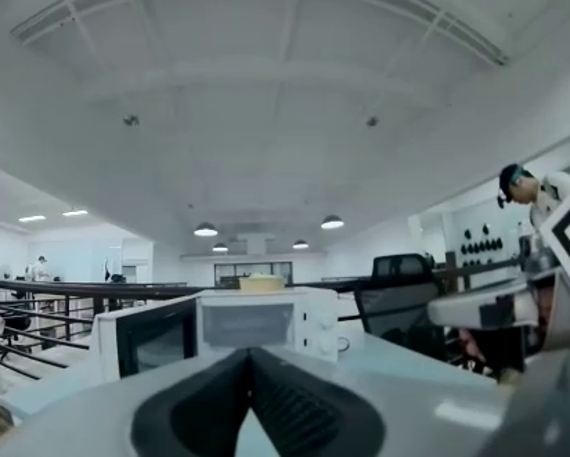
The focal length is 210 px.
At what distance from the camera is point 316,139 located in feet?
11.578

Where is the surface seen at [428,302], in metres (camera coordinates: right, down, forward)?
(0.800, 0.382, 1.041)

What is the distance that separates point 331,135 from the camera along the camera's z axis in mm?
3457

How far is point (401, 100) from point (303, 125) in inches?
60.07

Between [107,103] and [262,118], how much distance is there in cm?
225.9

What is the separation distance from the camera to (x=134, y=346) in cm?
22.5

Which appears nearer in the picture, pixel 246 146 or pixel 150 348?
pixel 150 348

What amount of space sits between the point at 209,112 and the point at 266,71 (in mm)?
1001

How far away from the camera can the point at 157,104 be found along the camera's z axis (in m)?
2.340

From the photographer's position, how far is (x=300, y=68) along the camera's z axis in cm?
232.3

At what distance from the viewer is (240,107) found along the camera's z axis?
275.3 cm

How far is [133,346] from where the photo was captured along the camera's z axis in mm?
221

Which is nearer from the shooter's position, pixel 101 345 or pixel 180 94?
pixel 101 345

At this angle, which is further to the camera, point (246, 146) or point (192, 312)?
point (246, 146)

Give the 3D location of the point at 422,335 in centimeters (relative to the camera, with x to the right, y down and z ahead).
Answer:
(76.0, 54.5, 97.9)

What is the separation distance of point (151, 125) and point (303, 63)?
230.2cm

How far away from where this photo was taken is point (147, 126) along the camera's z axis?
2.594m

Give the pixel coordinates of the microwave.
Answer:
(260, 321)
